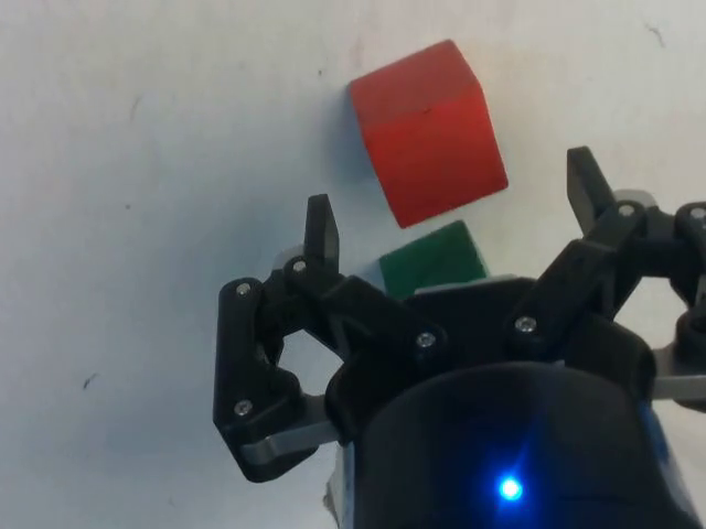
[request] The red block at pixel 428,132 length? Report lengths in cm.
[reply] 6.8 centimetres
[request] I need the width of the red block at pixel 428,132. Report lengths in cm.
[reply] 4.8 centimetres
